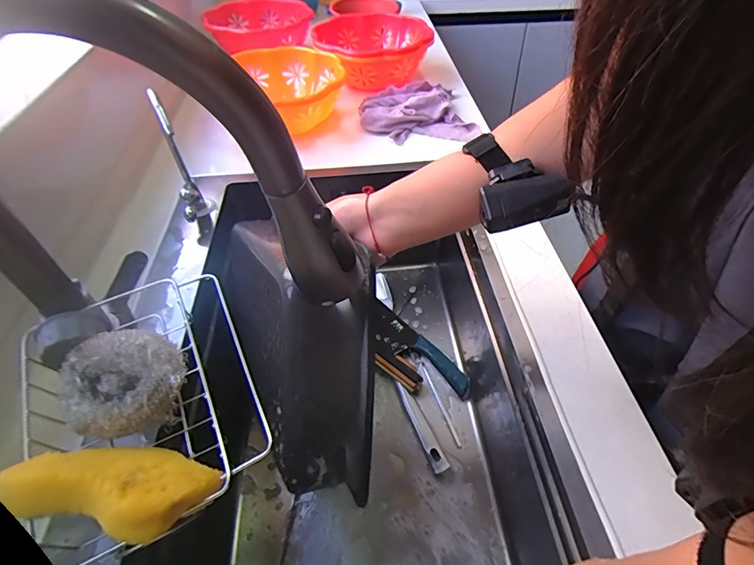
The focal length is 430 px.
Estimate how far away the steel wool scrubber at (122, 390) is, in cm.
31.2
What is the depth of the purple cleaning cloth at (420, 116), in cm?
80.9
